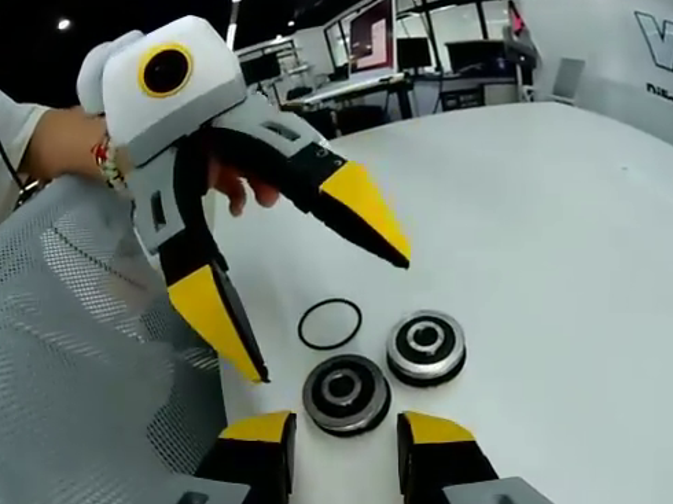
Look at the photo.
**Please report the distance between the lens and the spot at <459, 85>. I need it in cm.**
172.6 cm.

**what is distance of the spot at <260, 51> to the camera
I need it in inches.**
167.8 in.

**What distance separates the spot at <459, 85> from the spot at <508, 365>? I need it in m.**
2.196 m.

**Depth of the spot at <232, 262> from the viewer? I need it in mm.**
284 mm.

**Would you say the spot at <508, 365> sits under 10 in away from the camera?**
Yes.

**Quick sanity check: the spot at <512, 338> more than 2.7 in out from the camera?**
Yes.

